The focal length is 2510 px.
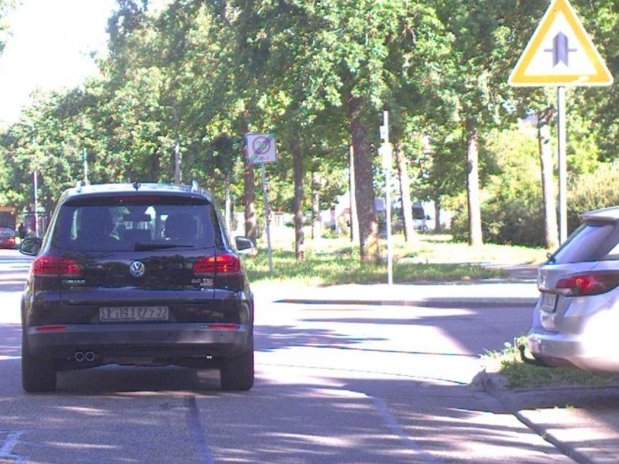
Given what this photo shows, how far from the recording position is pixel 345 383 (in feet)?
68.7

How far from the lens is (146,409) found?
18.3 meters

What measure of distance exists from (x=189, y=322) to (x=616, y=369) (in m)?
3.21

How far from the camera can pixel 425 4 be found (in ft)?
150

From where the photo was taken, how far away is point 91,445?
51.7 feet

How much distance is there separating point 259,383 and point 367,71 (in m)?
28.7

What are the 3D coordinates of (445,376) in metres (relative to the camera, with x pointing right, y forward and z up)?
(1.17, 21.76, -1.24)

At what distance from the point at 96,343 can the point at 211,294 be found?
940 millimetres

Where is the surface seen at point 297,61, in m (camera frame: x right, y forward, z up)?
(-0.23, 48.71, 3.29)

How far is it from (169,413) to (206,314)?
41.1 inches

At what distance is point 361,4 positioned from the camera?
46.1 meters

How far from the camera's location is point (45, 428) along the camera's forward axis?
16929 mm

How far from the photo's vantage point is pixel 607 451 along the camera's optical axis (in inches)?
604

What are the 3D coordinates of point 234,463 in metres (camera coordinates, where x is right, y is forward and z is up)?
(-0.44, 14.76, -1.35)

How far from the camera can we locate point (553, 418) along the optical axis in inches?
695

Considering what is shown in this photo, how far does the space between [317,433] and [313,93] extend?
106 ft

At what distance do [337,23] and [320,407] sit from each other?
29577mm

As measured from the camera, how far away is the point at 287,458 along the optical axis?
1497 centimetres
